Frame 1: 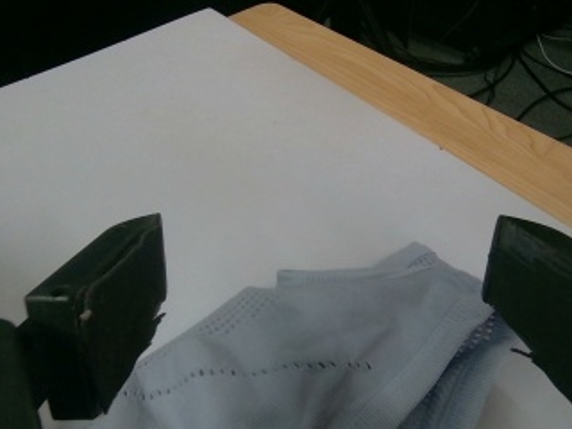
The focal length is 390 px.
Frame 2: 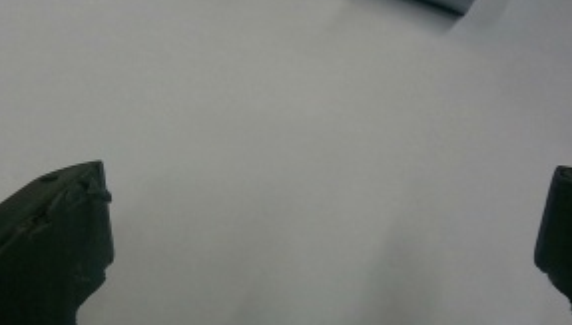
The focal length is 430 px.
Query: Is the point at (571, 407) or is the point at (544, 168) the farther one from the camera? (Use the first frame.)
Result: My answer is the point at (544, 168).
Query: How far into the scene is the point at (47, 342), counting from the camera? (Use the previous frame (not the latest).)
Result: 6.2 centimetres from the camera.
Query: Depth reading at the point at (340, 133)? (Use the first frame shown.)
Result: Maybe 33.4 centimetres.
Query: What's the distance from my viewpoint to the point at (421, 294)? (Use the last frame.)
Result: Somewhere near 14.8 centimetres.
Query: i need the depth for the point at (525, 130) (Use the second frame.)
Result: I'd say 19.8 centimetres.
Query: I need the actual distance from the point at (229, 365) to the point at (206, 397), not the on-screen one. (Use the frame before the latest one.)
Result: My estimate is 1.8 centimetres.
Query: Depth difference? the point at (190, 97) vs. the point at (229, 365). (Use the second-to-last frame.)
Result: Roughly 19.8 centimetres.
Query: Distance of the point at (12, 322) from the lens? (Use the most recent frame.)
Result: It's 6.2 centimetres away.
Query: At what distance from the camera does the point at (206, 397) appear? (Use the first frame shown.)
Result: 18.9 centimetres or so.
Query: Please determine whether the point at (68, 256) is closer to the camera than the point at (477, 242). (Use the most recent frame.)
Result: yes
